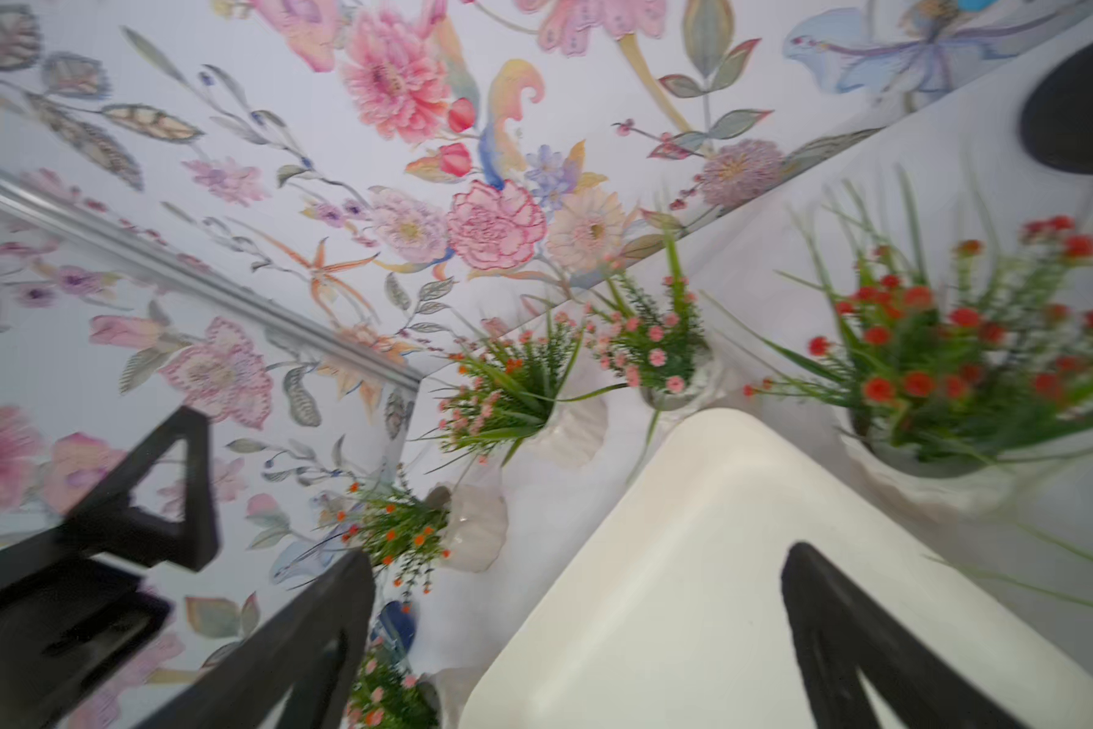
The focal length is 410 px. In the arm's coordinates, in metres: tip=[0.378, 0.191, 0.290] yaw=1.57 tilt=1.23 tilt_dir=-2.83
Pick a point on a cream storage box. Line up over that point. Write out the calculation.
Cream storage box: pixel (697, 566)
Spot straight below the gripper: (856, 646)
Error right in the image ≈ -0.099 m
Error up in the image ≈ 0.055 m
Image right, in the arm's axes = (cos(yaw), sin(yaw)) = (cos(1.57), sin(1.57)) = (0.001, 1.000)
Image up, in the arm's axes = (-sin(yaw), cos(yaw)) = (-1.000, 0.001)
Move = error right × image right + error up × image up = -0.099 × (0.001, 1.000) + 0.055 × (-1.000, 0.001) = (-0.055, -0.099) m
Target = tip + move = (0.378, 0.191) + (-0.055, -0.099) = (0.323, 0.092) m
Length of the move = √((-0.055)² + (-0.099)²) = 0.113 m
Lined up to begin with (within 0.02 m)? 0.113 ≥ 0.02, so no
